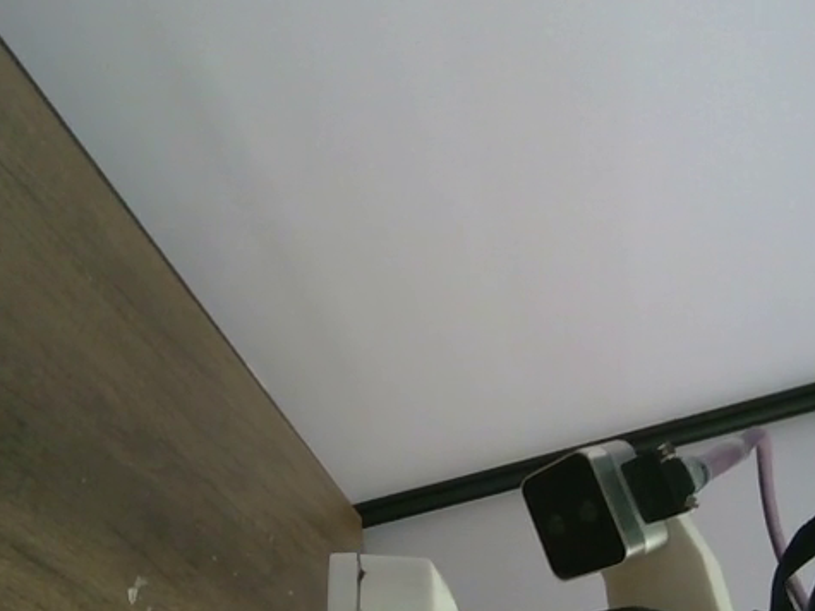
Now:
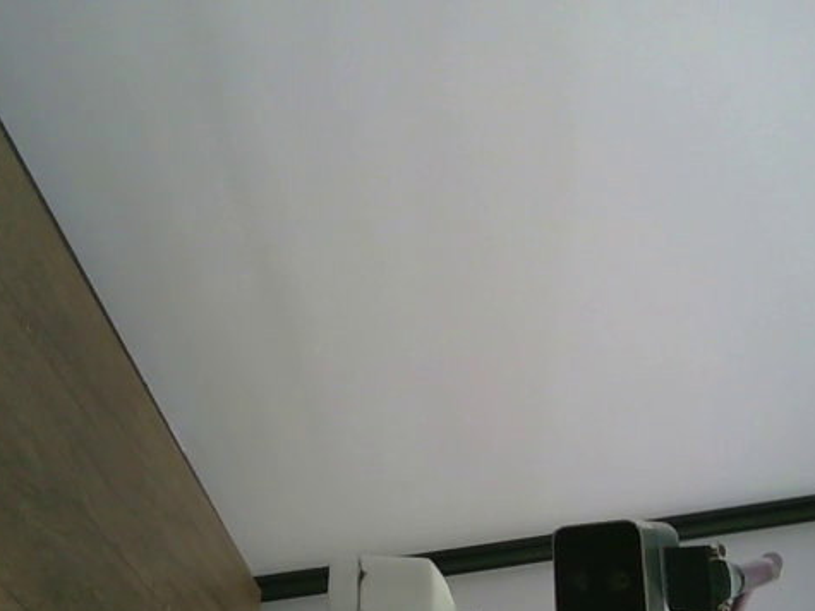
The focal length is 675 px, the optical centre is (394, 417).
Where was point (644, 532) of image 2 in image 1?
moved
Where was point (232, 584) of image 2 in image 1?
[331, 512]
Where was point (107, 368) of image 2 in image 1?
[174, 311]
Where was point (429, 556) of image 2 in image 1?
[524, 464]
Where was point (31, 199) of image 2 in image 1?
[71, 149]
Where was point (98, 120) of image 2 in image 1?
[120, 55]
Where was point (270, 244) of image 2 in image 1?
[313, 158]
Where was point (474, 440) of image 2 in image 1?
[554, 337]
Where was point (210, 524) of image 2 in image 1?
[300, 456]
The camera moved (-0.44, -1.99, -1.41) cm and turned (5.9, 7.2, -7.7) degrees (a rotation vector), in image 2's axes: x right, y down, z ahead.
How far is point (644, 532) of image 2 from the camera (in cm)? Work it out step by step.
Match in image 1: it moved, so can't triangulate
Estimated depth ≈ 23.5 cm
